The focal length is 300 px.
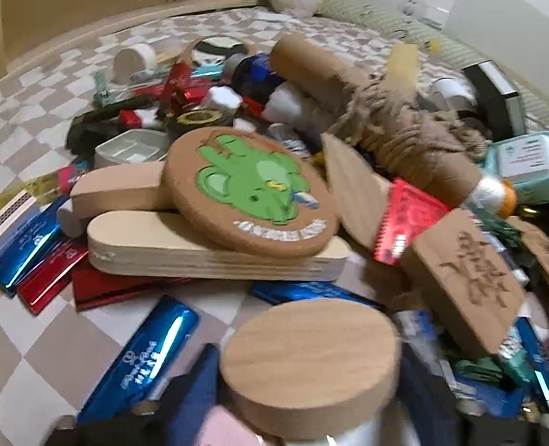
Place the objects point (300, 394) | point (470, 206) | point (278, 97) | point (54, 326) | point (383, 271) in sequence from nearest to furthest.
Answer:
point (300, 394) → point (54, 326) → point (383, 271) → point (470, 206) → point (278, 97)

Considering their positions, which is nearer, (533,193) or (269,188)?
(269,188)

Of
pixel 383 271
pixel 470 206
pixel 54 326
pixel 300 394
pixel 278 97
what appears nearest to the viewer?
pixel 300 394

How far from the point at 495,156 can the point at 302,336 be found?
307 mm

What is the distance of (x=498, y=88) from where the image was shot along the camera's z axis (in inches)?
9.44

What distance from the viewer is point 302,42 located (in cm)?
22.0

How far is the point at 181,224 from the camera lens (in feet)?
0.437

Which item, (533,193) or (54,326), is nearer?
(54,326)

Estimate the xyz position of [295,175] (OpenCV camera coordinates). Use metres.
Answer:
(0.012, -0.028, 0.171)

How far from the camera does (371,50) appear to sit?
22.98 inches

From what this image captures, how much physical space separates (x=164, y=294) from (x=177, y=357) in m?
0.031

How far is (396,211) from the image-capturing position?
0.549 ft

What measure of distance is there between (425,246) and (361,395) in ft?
0.282

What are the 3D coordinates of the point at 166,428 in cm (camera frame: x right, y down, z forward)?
(-3.1, 5.2, 6.1)

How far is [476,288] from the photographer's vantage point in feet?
0.411

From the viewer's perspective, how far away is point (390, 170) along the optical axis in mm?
197

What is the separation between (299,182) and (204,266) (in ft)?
0.244

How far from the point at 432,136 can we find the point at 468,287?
0.349 feet

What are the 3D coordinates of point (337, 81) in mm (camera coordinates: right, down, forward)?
(43, -106, 199)

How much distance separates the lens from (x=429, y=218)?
165 mm

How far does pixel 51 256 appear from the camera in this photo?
12.6 cm

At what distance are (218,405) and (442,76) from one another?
818 mm

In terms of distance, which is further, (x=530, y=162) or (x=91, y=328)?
(x=530, y=162)
